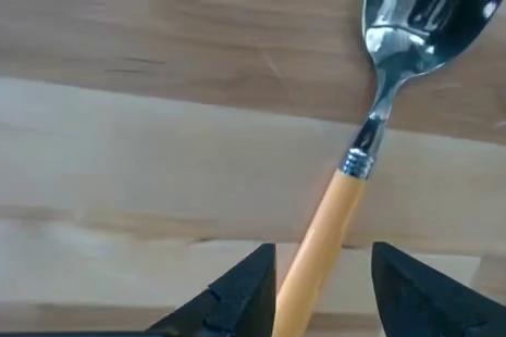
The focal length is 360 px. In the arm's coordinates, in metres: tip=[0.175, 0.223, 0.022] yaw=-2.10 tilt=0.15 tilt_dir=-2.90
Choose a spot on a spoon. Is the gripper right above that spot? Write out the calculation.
Spoon: pixel (369, 141)
Where the gripper would land: (309, 201)
Error right in the image ≈ 0.022 m
Error up in the image ≈ 0.024 m
Image right, in the arm's axes = (cos(yaw), sin(yaw)) = (cos(-2.10), sin(-2.10)) = (-0.505, -0.863)
Image up, in the arm's axes = (-sin(yaw), cos(yaw)) = (0.863, -0.505)
Move = error right · image right + error up · image up = 0.022 · (-0.505, -0.863) + 0.024 · (0.863, -0.505) = (0.010, -0.031) m
Goal = tip + move = (0.175, 0.223) + (0.010, -0.031) = (0.185, 0.192) m
Length of the move = √(0.010² + (-0.031)²) = 0.033 m
Lined up (within 0.02 m)? 0.033 ≥ 0.02, so no
